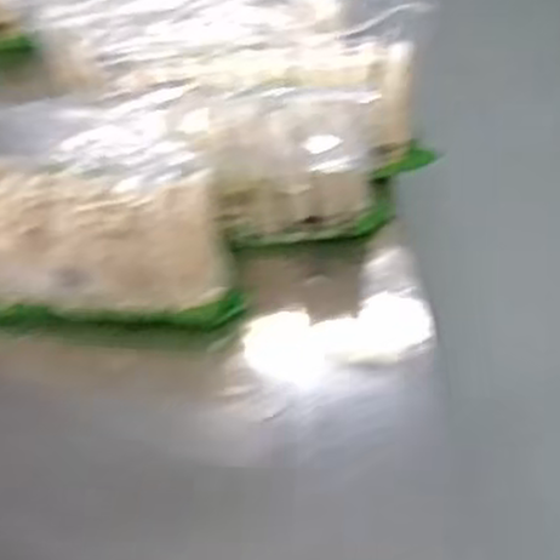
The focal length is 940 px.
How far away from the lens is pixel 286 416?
85.3 centimetres

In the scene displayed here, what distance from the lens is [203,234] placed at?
0.89 m

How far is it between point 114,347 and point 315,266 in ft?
0.73

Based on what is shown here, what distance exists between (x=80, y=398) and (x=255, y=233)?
239 mm

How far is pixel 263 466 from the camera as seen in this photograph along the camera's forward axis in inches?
32.79

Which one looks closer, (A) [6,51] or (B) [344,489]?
(B) [344,489]

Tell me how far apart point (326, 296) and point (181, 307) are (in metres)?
0.17

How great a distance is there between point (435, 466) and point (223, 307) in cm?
27.5

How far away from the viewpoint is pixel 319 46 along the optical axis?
1.03 meters

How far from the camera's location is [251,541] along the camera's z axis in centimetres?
79.3

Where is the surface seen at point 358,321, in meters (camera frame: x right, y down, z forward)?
(0.087, 0.047, 1.041)

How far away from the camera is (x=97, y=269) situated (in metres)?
0.91

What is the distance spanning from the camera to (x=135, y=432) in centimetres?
88.6

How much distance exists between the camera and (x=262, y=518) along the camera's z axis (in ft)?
2.63

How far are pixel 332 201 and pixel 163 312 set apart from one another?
0.20m

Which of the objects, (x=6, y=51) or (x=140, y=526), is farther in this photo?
(x=6, y=51)

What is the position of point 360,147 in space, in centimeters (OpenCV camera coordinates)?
(8.2, -13.3, 95.1)

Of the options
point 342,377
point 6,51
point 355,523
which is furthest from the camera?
point 6,51

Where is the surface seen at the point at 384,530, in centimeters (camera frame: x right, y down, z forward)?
(8.5, 20.3, 75.2)

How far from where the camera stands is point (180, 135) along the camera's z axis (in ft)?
3.04

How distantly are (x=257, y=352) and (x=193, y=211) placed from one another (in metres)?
0.21

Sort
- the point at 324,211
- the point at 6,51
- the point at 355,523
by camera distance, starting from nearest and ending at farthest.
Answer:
the point at 355,523
the point at 324,211
the point at 6,51

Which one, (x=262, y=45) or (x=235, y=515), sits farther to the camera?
(x=262, y=45)
